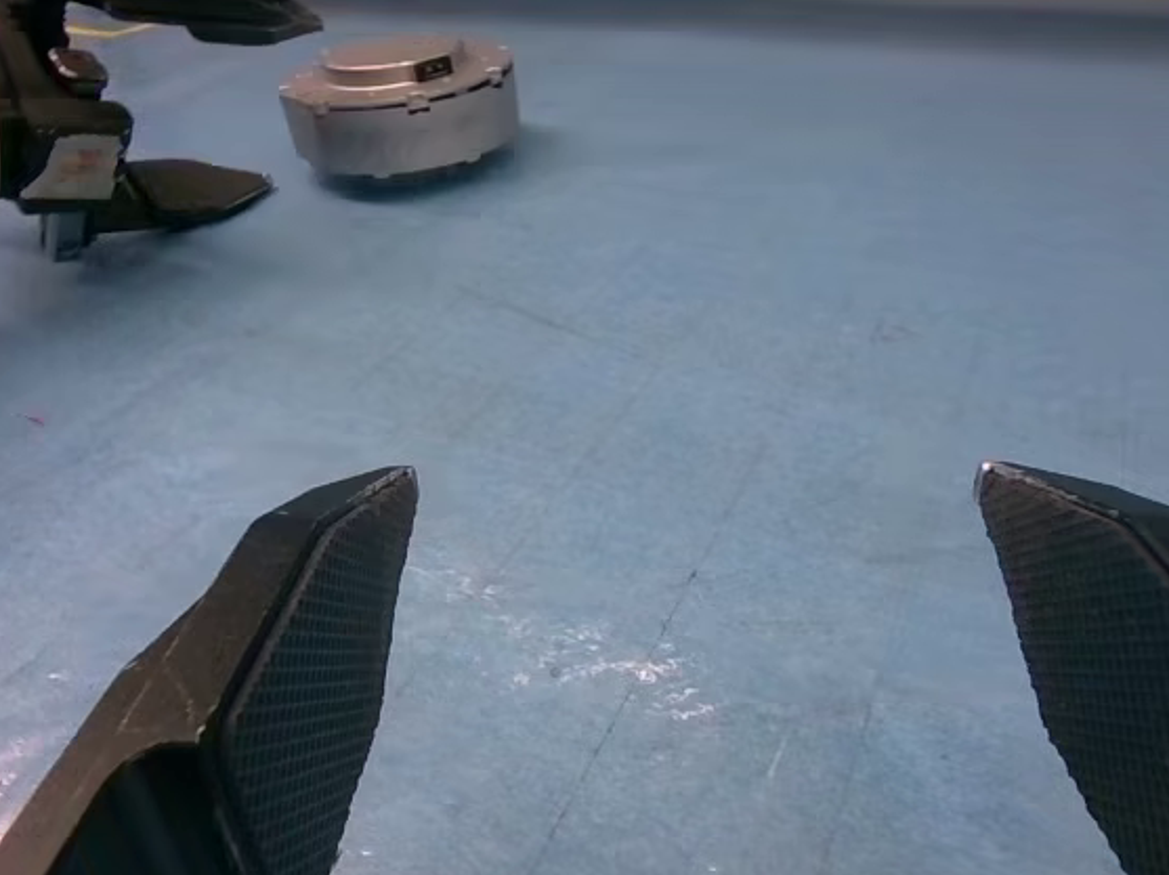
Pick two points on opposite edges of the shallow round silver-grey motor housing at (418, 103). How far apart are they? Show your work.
Physical size ≈ 10.3 cm
Edge pixels: (288, 121), (514, 91)
Size in pixels = √((514 − 288)² + (121 − 91)²) = 228 px
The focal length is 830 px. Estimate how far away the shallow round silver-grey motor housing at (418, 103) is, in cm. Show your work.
Distance from the camera = focal length × physical size / size in pixels = 830 × 10.3 / 228 = 37.5 cm
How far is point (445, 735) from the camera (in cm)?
17.0
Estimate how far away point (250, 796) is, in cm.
6.1
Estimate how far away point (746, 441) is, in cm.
23.0
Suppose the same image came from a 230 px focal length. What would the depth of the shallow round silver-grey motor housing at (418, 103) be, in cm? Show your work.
Distance from the camera = focal length × physical size / size in pixels = 230 × 10.3 / 228 = 10.4 cm
